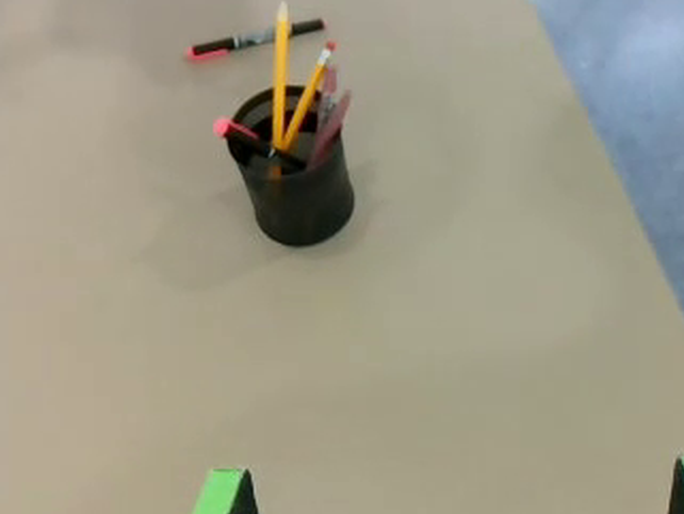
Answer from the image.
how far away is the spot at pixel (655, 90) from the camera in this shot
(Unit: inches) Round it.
72
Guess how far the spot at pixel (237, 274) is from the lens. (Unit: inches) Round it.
24
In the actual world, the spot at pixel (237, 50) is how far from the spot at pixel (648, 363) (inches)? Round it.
18
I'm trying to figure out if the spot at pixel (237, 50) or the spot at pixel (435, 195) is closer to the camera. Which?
spot at pixel (435, 195)
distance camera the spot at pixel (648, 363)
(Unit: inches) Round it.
21
